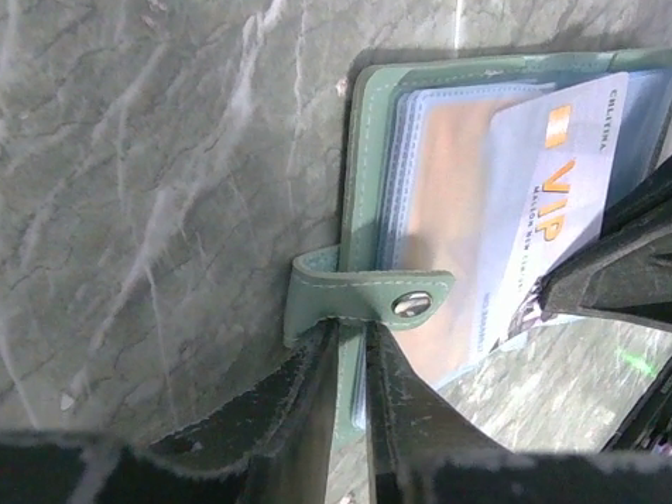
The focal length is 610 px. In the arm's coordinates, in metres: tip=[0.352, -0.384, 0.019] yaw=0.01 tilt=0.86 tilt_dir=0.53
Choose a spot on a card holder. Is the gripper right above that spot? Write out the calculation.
Card holder: pixel (356, 294)
Going straight down, the gripper lands at: (333, 323)
Offset right in the picture ~ -0.001 m
Offset up in the picture ~ 0.013 m
Picture right, in the arm's axes = (cos(yaw), sin(yaw)) = (cos(0.01), sin(0.01)) = (1.000, 0.010)
Picture up, in the arm's axes = (-sin(yaw), cos(yaw)) = (-0.010, 1.000)
Move = offset right * picture right + offset up * picture up = -0.001 * (1.000, 0.010) + 0.013 * (-0.010, 1.000) = (-0.001, 0.013) m
Goal = tip + move = (0.352, -0.384) + (-0.001, 0.013) = (0.351, -0.371) m
Distance to move = sqrt((-0.001)**2 + 0.013**2) = 0.013 m
Lined up (within 0.02 m)? 0.013 < 0.02, so yes
